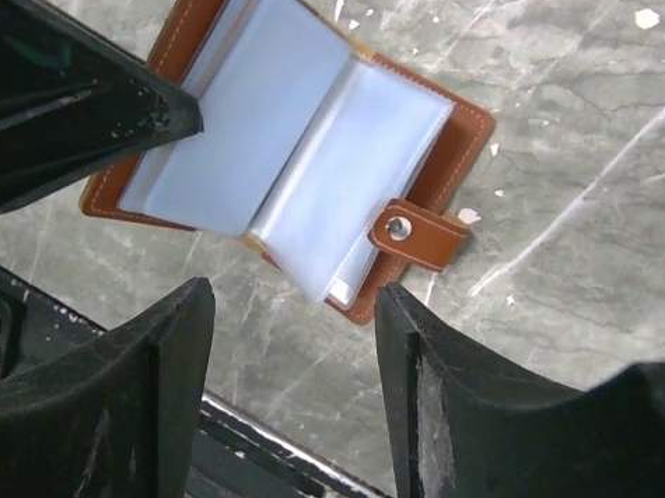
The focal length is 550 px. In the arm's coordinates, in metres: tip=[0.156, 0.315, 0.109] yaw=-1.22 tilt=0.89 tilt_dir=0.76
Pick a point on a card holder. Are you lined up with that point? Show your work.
Card holder: pixel (433, 238)
Where the gripper would land if lowered vertically: (385, 257)
Error right in the image ≈ 0.016 m
Error up in the image ≈ 0.007 m
Image right, in the arm's axes = (cos(yaw), sin(yaw)) = (cos(-1.22), sin(-1.22)) = (0.344, -0.939)
Image up, in the arm's axes = (-sin(yaw), cos(yaw)) = (0.939, 0.344)
Move = error right × image right + error up × image up = 0.016 × (0.344, -0.939) + 0.007 × (0.939, 0.344) = (0.012, -0.013) m
Target = tip + move = (0.156, 0.315) + (0.012, -0.013) = (0.168, 0.302) m
Length of the move = √(0.012² + (-0.013)²) = 0.018 m
Lined up (within 0.02 m)? 0.018 < 0.02, so yes
